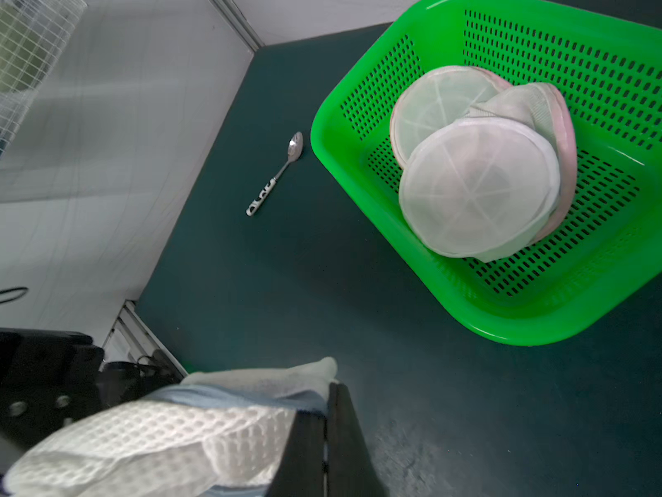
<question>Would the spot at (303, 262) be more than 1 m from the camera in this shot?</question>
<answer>no</answer>
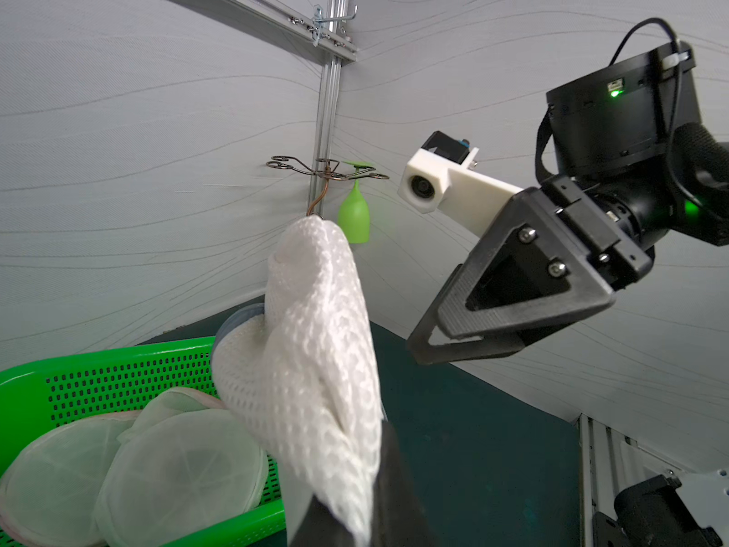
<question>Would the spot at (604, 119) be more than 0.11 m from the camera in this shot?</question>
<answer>yes</answer>
